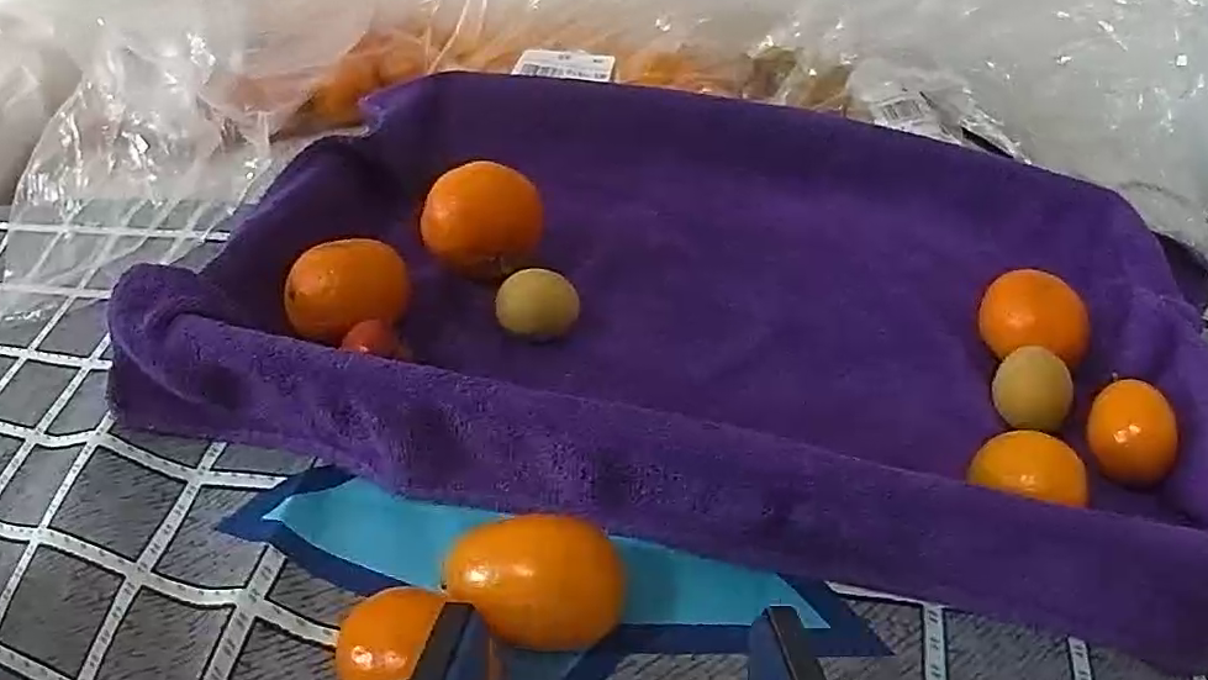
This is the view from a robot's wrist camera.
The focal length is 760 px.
Prompt: The purple towel at (771, 374): which way does the large orange at (483, 212) have to move to get there, right or left?
Response: right

Prompt: Should the large orange at (483, 212) go down or up in the frame in order to reach the purple towel at (771, 374)?
Response: down

Prompt: Is the large orange at (483, 212) less than 0.8 inches wide? Return a boolean.
Response: false

